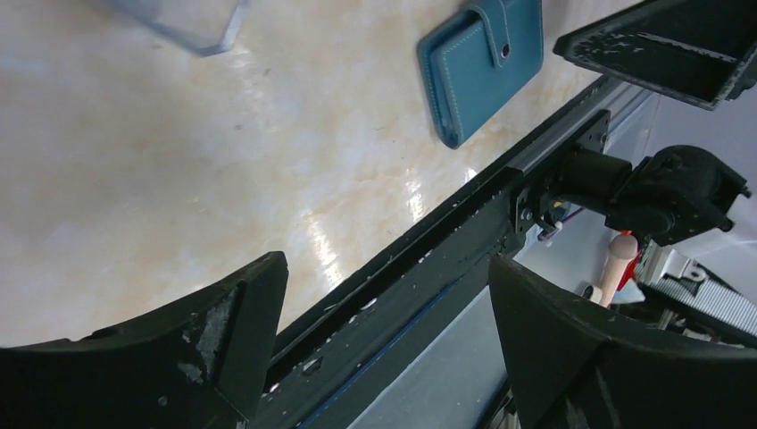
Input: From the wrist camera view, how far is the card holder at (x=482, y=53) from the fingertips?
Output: 16.8 centimetres
